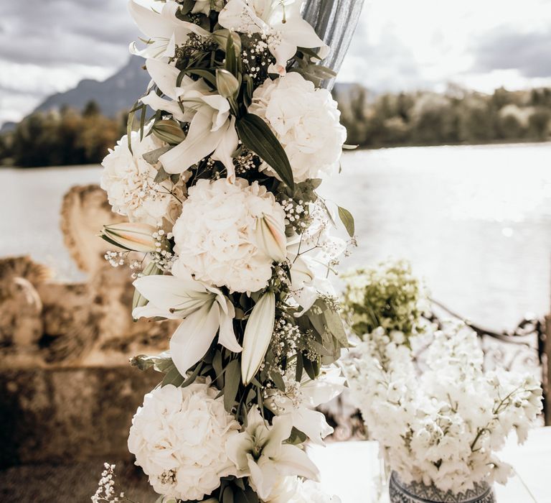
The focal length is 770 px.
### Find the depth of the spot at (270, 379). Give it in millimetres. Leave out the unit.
1134

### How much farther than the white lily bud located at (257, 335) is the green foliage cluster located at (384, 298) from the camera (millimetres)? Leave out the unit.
671

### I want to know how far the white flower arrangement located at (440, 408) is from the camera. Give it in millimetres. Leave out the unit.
1370

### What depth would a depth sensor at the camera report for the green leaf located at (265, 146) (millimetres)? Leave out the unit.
1043

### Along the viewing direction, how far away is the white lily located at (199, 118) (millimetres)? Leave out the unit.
1067

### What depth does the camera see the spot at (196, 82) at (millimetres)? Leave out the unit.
1090

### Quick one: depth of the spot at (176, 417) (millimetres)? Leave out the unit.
1095

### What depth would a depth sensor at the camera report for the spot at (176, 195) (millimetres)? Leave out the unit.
1136

